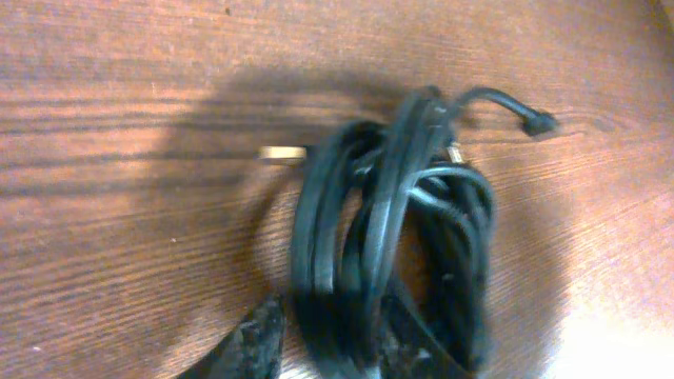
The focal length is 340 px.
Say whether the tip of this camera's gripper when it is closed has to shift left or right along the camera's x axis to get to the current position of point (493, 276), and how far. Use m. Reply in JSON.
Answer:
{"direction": "right", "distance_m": 0.088}

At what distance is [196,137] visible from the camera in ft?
0.412

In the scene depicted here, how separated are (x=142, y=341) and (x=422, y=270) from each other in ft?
0.388

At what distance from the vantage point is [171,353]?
0.106 meters

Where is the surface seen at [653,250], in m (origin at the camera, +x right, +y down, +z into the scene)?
(0.292, 0.055, 0.313)

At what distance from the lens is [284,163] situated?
141mm

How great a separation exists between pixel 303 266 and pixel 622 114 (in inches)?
16.15

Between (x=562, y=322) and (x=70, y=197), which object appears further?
(x=562, y=322)

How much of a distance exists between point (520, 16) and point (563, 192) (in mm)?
154

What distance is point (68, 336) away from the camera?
0.095m

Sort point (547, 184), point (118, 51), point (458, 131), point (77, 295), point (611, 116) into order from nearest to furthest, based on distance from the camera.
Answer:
point (77, 295), point (118, 51), point (458, 131), point (547, 184), point (611, 116)

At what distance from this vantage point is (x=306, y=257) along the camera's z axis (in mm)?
111

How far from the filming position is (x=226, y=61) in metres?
0.139

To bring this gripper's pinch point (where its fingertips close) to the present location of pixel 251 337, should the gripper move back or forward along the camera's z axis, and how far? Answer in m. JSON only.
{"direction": "back", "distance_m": 0.028}

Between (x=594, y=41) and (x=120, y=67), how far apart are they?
0.445 meters

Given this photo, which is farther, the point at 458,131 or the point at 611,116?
the point at 611,116

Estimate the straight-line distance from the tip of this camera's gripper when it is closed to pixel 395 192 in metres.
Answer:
0.042

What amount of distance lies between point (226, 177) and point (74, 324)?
0.063 m

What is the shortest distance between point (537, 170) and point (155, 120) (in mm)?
239

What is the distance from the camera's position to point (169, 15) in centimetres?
13.1

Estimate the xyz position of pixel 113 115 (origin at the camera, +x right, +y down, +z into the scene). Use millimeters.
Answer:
(-75, -25, 113)

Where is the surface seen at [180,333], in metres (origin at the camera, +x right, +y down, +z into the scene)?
(-0.050, 0.046, 0.109)

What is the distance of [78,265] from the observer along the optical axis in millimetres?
99

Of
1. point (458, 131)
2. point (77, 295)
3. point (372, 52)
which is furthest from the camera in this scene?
point (458, 131)

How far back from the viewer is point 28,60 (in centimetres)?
10.5

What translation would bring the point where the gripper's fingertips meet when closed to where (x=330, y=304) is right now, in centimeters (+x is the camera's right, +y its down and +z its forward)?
(-0.1, 0.3, 1.5)
